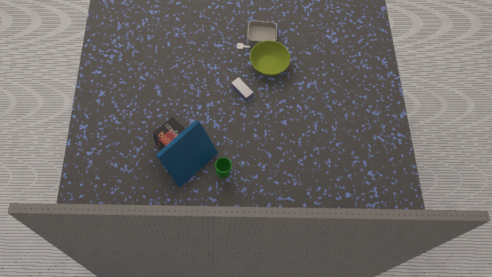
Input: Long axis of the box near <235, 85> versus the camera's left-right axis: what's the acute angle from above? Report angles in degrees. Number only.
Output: 49
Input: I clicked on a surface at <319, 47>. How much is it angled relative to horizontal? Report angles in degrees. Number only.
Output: 0
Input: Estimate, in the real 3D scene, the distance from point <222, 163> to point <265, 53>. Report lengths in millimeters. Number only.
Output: 359
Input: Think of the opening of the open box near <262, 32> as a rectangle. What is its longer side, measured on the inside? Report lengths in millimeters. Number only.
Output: 79
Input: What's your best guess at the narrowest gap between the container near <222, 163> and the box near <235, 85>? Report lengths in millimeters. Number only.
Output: 191
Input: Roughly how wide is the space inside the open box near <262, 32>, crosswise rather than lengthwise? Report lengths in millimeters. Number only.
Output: 67
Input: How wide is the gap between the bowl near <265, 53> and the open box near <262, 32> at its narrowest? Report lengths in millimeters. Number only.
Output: 8
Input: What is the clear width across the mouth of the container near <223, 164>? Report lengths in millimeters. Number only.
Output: 37
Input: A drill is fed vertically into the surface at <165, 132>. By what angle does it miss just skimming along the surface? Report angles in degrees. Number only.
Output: 90
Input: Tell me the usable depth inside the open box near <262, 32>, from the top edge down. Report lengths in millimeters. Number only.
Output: 22
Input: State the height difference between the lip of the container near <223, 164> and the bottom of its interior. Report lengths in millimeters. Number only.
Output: 46
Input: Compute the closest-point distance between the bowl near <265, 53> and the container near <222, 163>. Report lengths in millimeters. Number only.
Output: 272
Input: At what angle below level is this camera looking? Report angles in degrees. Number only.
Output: 65
